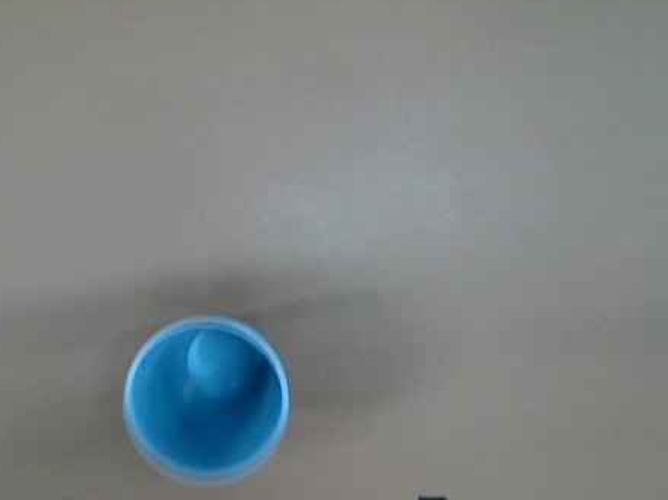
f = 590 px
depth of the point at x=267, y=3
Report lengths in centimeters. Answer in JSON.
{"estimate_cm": 39.2}

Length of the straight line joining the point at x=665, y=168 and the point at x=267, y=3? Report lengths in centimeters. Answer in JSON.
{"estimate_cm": 28.6}

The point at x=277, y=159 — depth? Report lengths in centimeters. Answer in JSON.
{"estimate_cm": 39.4}

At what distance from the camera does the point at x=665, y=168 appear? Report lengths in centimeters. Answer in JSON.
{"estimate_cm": 41.4}

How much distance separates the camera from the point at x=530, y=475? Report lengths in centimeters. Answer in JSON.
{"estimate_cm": 40.9}

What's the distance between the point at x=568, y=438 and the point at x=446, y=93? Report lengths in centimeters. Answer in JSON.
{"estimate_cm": 25.0}

